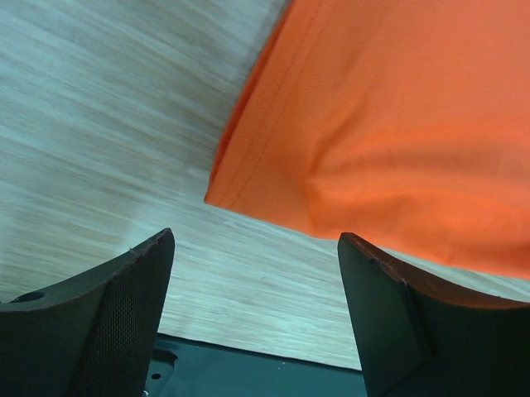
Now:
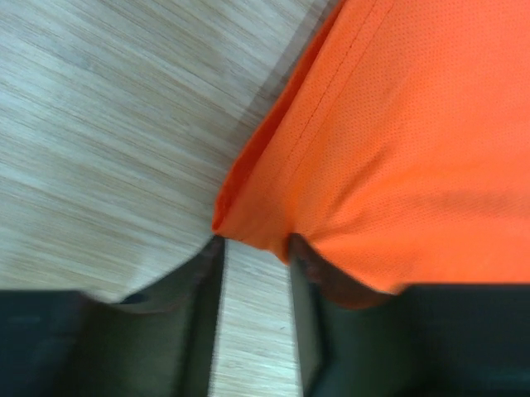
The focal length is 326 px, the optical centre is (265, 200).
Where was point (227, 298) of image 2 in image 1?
[210, 250]
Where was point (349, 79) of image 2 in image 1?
[306, 45]
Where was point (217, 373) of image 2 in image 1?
[205, 318]
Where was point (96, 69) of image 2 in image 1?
[80, 41]
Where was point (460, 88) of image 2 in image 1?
[411, 51]
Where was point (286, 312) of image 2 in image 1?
[267, 263]
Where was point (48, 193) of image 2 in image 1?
[46, 153]
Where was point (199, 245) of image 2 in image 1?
[181, 199]
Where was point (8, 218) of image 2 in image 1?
[14, 176]
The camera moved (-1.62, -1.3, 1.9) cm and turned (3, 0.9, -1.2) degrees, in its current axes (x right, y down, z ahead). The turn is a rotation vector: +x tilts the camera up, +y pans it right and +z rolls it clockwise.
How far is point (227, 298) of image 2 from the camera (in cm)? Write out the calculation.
In image 1: (210, 250)
Lens distortion: small
Corrected for the turn = (210, 250) rotated by (-3, -0.9, 1.2) degrees = (203, 267)
Parallax in y = 267 - 298 = -31 px
Pixels from centre = 267 - 200 = 67 px
Depth = (focal length * move down - pixels from centre * move ahead) / parallax = (326 * (-1.3) - 67 * 1.9) / (-31) = (-423.8 - 127.3) / (-31) = -551.1 / (-31) = 17.8 cm
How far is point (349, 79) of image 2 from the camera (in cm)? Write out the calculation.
In image 1: (306, 45)
Lens distortion: small
Corrected for the turn = (306, 45) rotated by (-3, -0.9, 1.2) degrees = (303, 67)
Parallax in x = 303 - 349 = -46 px
Pixels from centre = 303 - 265 = 38 px
Depth = (focal length * move right - pixels from centre * move ahead) / parallax = (326 * (-1.62) - 38 * 1.9) / (-46) = (-528.12 - 72.2) / (-46) = -600.32 / (-46) = 13.1 cm
